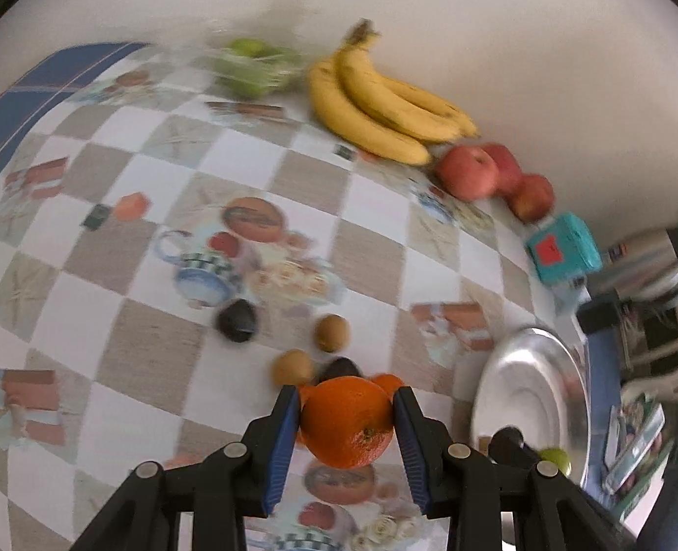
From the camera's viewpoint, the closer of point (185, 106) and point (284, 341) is point (284, 341).
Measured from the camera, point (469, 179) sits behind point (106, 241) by 13 centimeters.
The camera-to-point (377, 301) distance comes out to 24 centimeters.
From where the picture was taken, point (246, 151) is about 26 centimeters away.
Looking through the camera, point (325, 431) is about 10 centimeters away.
